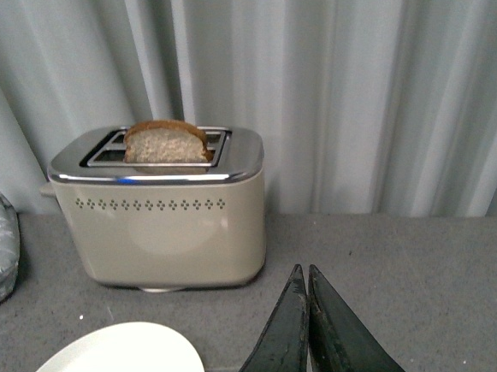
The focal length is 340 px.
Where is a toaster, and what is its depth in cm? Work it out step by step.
Pixel: (156, 227)
Edges: (62, 211), (263, 205)
Size in pixels = √((263 - 62)² + (211 - 205)²) = 201 px
Physical size ≈ 23.9 cm
Depth = focal length × physical size / size in pixels = 340 × 23.9 / 201 = 40.4 cm
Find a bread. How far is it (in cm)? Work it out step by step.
Pixel: (168, 141)
Edges: (124, 141), (205, 141)
Size in pixels = 205 - 124 = 81 px
Physical size ≈ 9.3 cm
Depth = focal length × physical size / size in pixels = 340 × 9.3 / 81 = 39.0 cm
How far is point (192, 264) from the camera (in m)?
0.43
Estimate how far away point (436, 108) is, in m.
0.54
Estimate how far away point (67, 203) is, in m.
0.39
